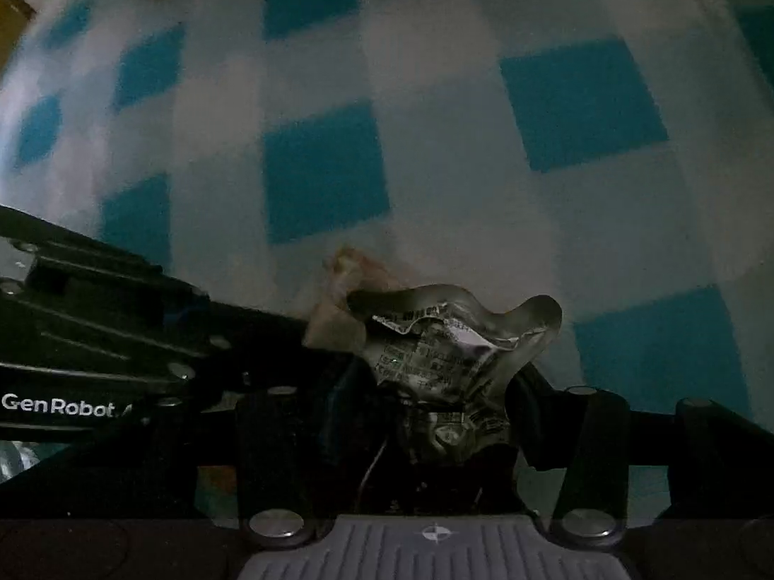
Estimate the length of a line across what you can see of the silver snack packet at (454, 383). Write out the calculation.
Actual span ≈ 4.2 cm
Opposite edges: (454, 286), (454, 463)
Span in pixels = 463 - 286 = 177 px
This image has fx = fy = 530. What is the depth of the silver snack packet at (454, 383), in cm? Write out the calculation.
Distance = focal length * actual span / span in pixels = 530 * 4.2 / 177 = 12.6 cm
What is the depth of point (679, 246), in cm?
16.4
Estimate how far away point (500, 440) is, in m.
0.12
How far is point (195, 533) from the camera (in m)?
0.05
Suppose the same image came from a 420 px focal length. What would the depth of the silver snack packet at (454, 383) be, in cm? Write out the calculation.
Distance = focal length * actual span / span in pixels = 420 * 4.2 / 177 = 10.0 cm
